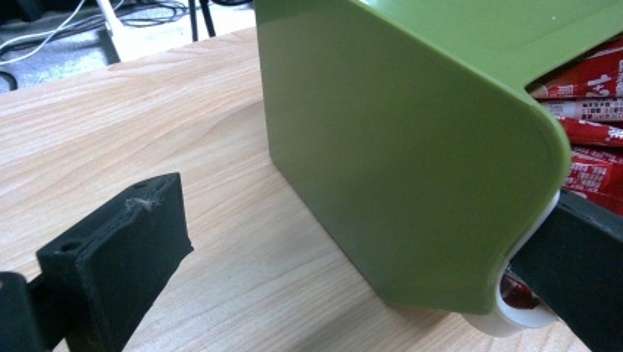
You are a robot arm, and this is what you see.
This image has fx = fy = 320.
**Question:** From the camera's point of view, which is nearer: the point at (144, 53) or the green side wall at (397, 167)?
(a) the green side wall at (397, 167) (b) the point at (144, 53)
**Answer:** (a)

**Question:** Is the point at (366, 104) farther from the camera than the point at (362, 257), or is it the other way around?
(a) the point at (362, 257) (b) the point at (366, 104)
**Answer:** (a)

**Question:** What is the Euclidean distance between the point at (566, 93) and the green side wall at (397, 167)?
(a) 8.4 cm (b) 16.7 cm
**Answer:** (a)

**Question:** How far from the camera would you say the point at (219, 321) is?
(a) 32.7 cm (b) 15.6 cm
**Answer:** (b)

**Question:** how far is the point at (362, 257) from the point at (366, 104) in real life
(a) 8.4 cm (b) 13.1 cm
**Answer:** (a)

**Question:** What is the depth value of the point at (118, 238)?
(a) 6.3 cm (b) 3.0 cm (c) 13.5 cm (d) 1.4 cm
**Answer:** (a)

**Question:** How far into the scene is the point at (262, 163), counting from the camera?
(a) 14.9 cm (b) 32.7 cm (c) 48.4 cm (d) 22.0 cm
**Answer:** (d)

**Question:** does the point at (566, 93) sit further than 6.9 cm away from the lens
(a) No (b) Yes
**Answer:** (b)

